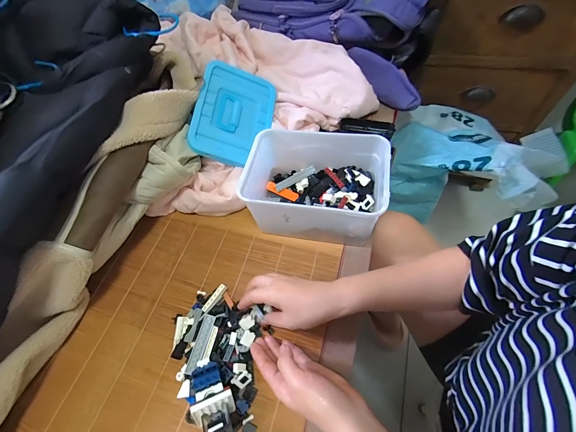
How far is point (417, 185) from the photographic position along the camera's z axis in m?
0.642

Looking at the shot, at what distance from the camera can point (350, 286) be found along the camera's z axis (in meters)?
0.352

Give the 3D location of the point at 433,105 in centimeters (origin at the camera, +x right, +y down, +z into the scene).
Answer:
(38.1, -28.8, 71.8)

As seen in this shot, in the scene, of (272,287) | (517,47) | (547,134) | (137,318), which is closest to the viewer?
(272,287)

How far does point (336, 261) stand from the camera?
0.449 m

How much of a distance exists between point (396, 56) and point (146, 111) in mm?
550

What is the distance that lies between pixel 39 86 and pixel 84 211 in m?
0.214

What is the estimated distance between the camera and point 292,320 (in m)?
0.352

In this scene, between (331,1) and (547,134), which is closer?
(547,134)

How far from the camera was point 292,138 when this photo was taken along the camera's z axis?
453mm

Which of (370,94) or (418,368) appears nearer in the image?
(370,94)

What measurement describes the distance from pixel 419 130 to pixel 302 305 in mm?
497

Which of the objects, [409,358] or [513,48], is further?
[409,358]

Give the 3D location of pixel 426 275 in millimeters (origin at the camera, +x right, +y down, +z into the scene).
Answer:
(175, 75, 347)

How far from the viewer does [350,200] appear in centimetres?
44.2

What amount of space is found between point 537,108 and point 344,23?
1.737ft

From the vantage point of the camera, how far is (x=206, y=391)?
0.334 m

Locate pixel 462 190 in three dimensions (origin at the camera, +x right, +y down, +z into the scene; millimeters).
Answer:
(621, -90, 975)

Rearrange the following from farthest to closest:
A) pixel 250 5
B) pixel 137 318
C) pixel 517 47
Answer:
pixel 250 5, pixel 517 47, pixel 137 318

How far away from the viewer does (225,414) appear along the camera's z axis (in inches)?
12.77

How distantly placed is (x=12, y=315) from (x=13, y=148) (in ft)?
0.749

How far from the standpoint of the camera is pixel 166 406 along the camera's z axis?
36.8 cm

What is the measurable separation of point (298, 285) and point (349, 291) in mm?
65
